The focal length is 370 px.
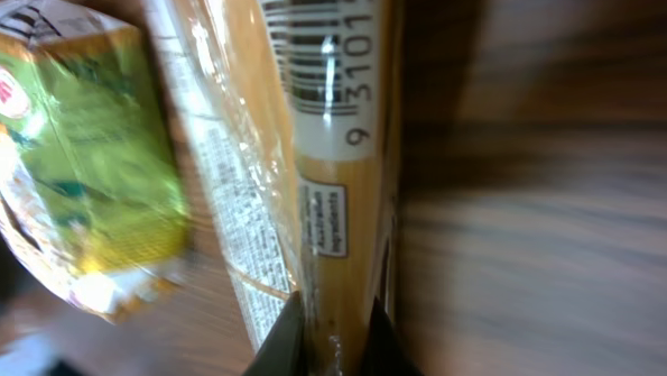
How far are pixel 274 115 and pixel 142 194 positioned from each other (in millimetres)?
75

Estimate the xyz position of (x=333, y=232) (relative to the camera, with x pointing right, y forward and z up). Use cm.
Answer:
(0.0, 6.8, -0.8)

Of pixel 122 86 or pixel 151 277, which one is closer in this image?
pixel 122 86

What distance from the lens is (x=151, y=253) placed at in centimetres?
17.0

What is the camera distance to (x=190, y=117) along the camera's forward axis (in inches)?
5.36

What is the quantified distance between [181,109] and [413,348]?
5.03 inches

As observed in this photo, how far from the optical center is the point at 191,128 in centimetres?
13.9

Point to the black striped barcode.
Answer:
(314, 31)

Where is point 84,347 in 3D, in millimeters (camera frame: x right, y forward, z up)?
(-290, 424, -186)

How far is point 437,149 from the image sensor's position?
0.098m

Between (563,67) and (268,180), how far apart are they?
0.095m

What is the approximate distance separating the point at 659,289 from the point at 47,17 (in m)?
0.189

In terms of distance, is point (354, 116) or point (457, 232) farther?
point (457, 232)

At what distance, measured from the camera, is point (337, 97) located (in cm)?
6.0

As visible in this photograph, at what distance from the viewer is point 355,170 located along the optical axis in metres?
0.064

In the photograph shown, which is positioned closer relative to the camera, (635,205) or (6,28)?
(635,205)

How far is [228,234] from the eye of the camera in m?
0.154

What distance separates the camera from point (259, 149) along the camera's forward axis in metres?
0.130
